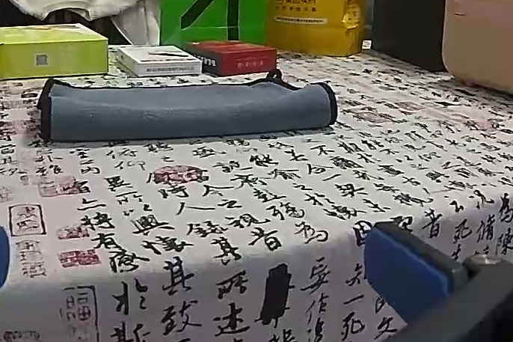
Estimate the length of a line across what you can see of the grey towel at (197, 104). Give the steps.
Physical size ~ 29.2 cm
Edge pixels: (40, 112), (336, 98)
Size in the image = sqrt((336 - 40)**2 + (112 - 98)**2) = 296 px
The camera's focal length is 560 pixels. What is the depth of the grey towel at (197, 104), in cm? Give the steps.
Distance from the camera = focal length * physical size / size in the image = 560 * 29.2 / 296 = 55.2 cm
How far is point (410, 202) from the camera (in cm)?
38.1
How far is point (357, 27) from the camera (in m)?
1.049
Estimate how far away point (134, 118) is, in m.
0.508
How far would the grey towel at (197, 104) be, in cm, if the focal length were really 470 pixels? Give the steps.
Distance from the camera = focal length * physical size / size in the image = 470 * 29.2 / 296 = 46.4 cm
